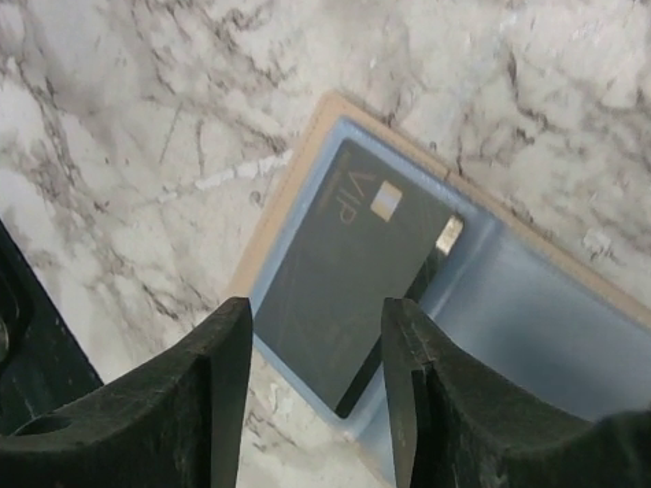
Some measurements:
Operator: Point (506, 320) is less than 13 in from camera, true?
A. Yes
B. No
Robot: A.
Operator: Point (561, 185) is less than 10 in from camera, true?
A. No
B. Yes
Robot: B.
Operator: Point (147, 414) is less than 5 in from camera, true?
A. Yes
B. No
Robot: A.
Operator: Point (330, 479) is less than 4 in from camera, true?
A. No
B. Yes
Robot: A.
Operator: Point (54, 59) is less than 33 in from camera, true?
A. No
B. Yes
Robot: B.
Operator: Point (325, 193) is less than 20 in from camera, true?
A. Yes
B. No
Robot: A.
